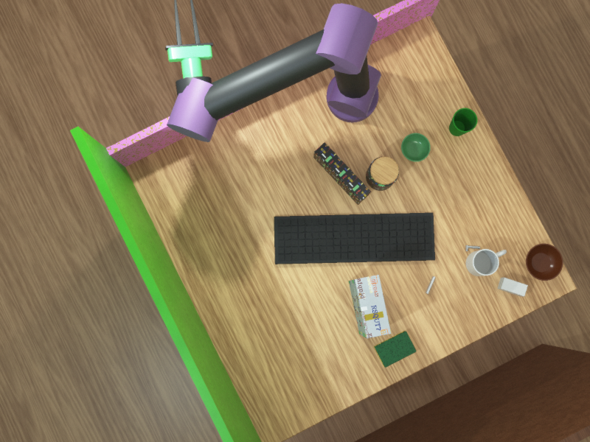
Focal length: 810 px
| distance camera to the bowl at column 415, row 147 | 2.23 metres |
| the block at column 512, row 286 distance to camera | 2.16 metres |
| the box at column 341, row 173 camera depth | 2.13 metres |
| less depth (the spot at pixel column 349, row 116 vs the spot at pixel column 490, row 110) | the spot at pixel column 349, row 116 |
| range to the mug at column 483, row 262 | 2.20 metres |
| the spot at pixel column 582, row 54 depth (from camera) | 2.95 metres |
| depth of the spot at pixel column 469, row 82 | 2.94 metres |
